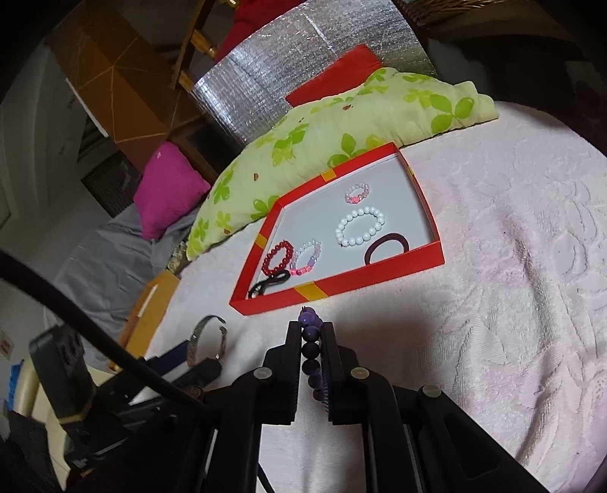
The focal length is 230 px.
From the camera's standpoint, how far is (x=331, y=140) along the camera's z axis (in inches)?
15.92

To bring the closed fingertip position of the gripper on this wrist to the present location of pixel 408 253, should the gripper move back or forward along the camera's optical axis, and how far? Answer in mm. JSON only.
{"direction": "forward", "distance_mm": 58}

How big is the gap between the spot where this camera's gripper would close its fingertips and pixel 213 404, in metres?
0.07

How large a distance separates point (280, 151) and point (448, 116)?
360 millimetres

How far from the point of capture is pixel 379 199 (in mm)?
304

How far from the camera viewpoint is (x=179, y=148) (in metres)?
0.84

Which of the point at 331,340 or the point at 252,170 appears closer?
the point at 331,340

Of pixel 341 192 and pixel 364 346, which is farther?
pixel 341 192

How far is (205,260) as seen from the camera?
24.25 inches

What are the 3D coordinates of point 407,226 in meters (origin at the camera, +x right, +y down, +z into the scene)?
(0.112, -0.046, 0.243)

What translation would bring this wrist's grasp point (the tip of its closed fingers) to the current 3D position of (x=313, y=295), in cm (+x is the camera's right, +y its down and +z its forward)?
(0.5, -0.6, 12.2)

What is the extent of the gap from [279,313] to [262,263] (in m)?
0.11

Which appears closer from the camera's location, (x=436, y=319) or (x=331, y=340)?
(x=331, y=340)

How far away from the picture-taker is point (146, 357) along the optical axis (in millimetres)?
482

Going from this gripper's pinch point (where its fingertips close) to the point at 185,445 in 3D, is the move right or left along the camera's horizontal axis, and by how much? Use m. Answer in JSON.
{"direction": "left", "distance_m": 0.036}

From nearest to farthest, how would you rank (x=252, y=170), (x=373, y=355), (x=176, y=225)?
(x=373, y=355), (x=252, y=170), (x=176, y=225)

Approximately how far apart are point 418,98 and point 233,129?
3.127ft

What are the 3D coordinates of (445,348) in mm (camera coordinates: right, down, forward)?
(103, 61, 144)

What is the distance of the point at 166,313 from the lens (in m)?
0.57

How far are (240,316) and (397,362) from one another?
24.0 cm

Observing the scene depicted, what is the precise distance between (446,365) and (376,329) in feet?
0.23

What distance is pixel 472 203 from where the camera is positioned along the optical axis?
8.29 inches

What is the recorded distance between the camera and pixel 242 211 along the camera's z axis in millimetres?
542

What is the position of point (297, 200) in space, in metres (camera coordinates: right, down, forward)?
(-0.021, -0.138, 0.466)

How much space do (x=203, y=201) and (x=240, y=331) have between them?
77.0cm

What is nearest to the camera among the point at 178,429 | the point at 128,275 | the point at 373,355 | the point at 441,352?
the point at 178,429

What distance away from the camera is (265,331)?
0.905 ft
